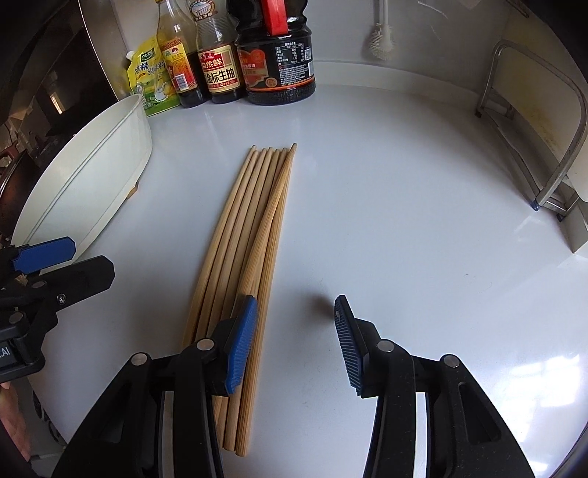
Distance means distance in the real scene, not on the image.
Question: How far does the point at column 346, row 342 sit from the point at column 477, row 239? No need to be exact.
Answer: I'd say 14 cm.

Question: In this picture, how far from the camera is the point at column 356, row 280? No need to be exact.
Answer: The point at column 356, row 280 sits about 14 cm away.

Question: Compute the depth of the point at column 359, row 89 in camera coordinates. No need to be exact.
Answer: Somewhere near 27 cm.

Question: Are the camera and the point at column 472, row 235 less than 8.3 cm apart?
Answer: no

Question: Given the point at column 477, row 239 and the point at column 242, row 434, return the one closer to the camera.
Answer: The point at column 242, row 434, I think.

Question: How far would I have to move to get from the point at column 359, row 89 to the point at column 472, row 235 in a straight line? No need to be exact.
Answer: It comes to 27 cm.

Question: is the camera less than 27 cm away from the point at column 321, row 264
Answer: yes

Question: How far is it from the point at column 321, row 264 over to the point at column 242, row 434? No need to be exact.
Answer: They're about 12 cm apart.

